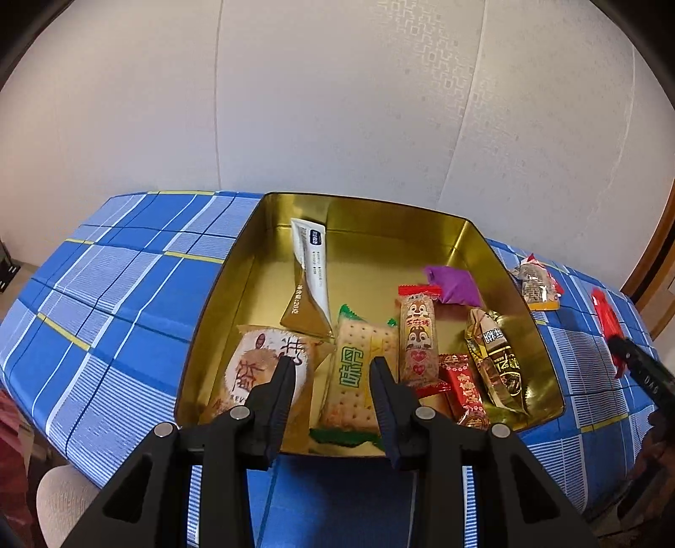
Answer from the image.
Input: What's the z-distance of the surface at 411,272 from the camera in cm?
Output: about 29.2 cm
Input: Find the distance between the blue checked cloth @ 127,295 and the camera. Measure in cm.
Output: about 22.3 cm
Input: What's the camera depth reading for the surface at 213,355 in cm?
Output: about 17.4 cm
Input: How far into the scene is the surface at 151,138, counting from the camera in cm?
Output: about 33.8 cm
